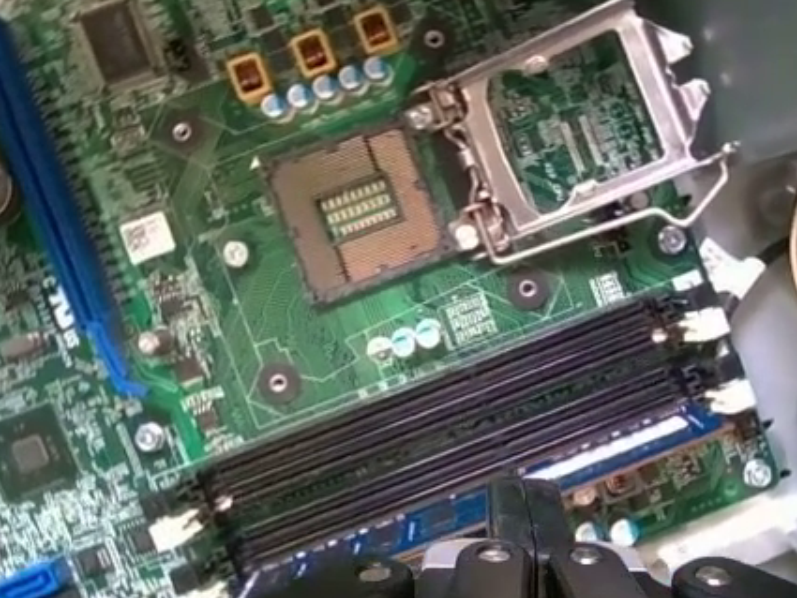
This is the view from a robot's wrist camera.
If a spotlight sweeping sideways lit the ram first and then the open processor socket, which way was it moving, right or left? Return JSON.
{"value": "left"}

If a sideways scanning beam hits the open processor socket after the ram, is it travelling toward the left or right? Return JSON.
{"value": "left"}

